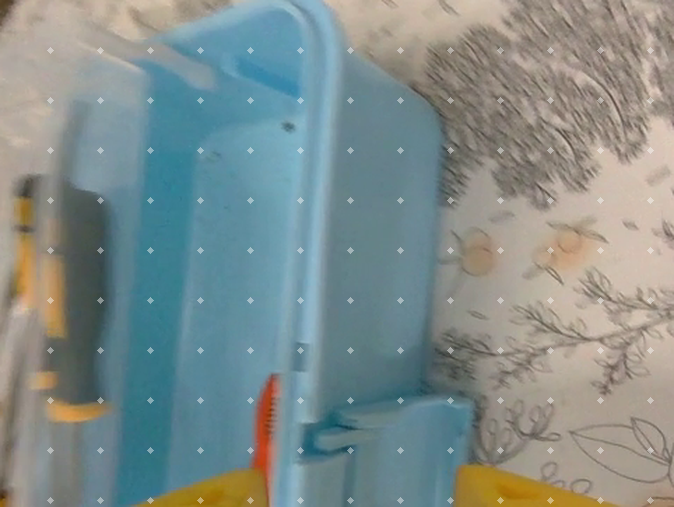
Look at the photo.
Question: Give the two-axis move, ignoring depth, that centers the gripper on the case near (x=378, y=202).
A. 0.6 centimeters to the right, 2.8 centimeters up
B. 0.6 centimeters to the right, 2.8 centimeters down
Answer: A

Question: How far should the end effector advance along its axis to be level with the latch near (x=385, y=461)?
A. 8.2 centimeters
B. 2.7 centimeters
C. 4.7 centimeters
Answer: C

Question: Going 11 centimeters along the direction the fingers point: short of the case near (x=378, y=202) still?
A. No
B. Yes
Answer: A

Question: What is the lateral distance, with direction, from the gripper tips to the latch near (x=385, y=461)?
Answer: 0.8 centimeters to the right

